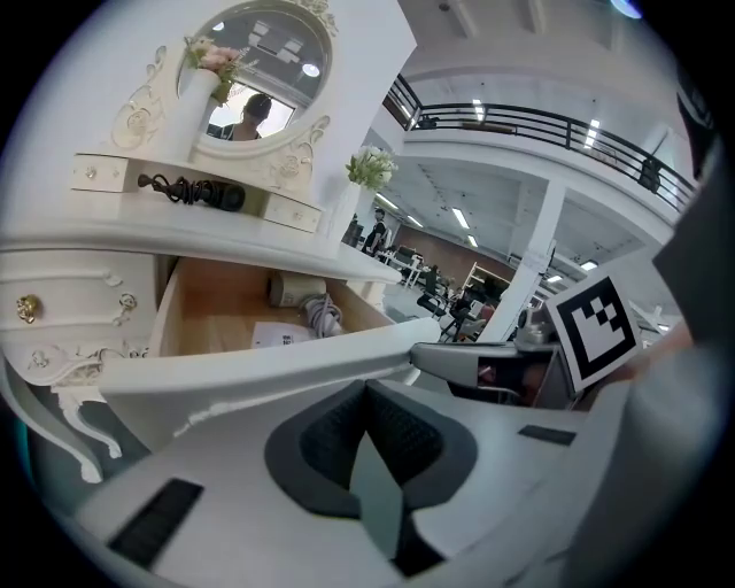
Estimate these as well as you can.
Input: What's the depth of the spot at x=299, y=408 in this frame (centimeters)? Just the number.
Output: 7.0
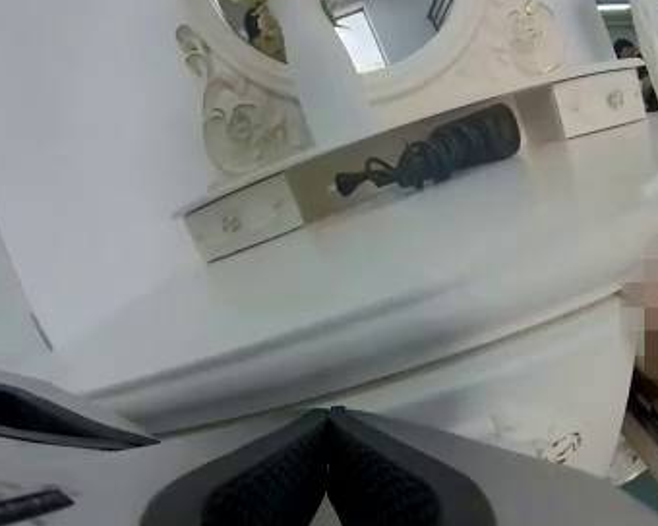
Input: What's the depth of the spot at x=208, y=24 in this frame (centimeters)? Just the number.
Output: 39.6
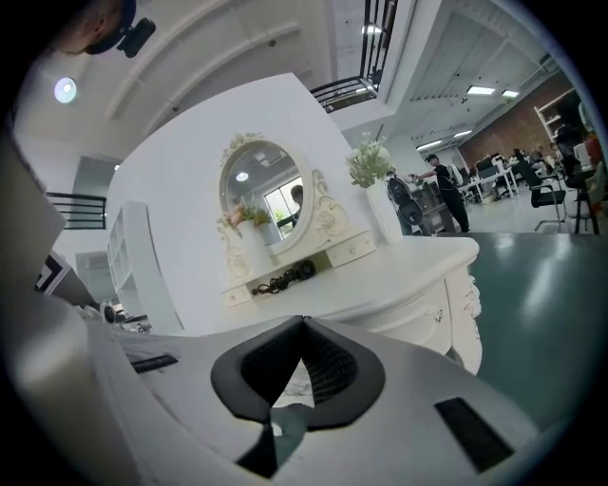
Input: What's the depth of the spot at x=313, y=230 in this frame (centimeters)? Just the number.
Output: 62.2
